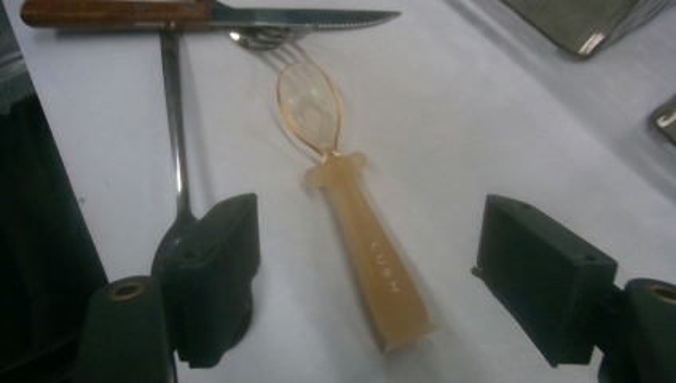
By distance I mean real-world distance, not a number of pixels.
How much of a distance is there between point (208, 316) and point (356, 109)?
0.130 m

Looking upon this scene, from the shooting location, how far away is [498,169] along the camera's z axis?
0.518 feet

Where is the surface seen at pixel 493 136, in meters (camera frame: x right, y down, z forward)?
(0.075, -0.026, 0.165)

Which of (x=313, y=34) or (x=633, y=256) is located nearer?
(x=633, y=256)

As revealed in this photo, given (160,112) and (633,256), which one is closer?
(633,256)

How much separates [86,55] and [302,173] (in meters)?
0.144

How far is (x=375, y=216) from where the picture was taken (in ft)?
0.492

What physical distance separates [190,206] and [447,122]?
0.415 feet

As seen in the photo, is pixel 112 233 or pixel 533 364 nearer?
pixel 533 364

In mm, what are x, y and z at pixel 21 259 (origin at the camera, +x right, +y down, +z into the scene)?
(-176, 38, 191)

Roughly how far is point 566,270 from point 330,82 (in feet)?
0.469

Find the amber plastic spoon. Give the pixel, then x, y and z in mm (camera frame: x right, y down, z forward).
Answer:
(351, 200), at (6, 4, 146)

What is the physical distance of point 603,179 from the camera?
0.155 meters

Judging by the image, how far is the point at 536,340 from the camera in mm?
76

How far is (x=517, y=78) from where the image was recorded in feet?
0.588

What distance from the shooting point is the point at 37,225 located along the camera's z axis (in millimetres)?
201

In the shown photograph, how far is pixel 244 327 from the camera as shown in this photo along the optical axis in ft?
0.434

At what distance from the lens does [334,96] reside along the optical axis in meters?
0.176
